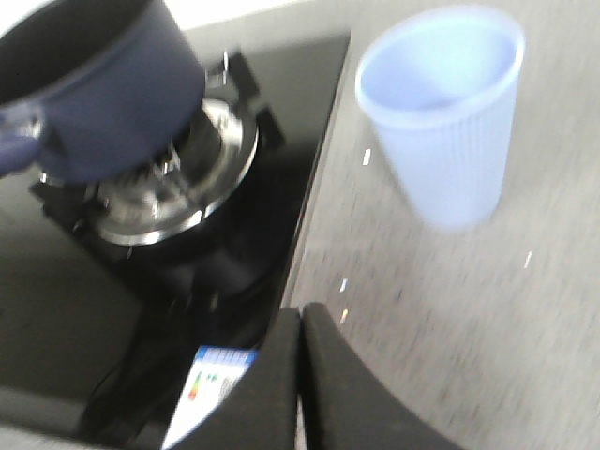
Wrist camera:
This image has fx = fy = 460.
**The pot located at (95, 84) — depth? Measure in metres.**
Estimated at 0.297 m.

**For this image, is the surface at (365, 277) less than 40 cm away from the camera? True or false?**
true

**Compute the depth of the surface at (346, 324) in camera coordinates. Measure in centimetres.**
About 28.5 cm from the camera.

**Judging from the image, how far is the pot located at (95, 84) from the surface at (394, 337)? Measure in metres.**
About 0.244 m apart.

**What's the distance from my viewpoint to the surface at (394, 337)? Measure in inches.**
Depth: 10.6 in.

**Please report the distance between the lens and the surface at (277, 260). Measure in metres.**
Its depth is about 0.332 m.

